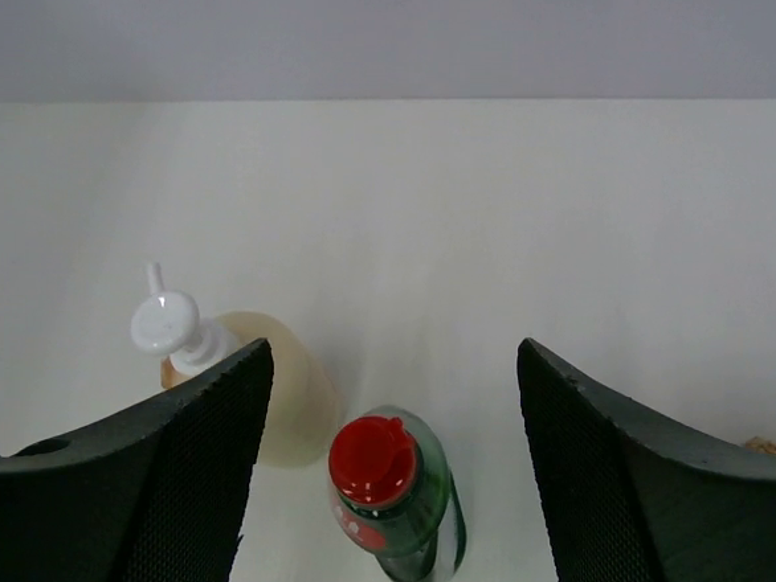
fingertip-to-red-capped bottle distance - 5.6 centimeters.
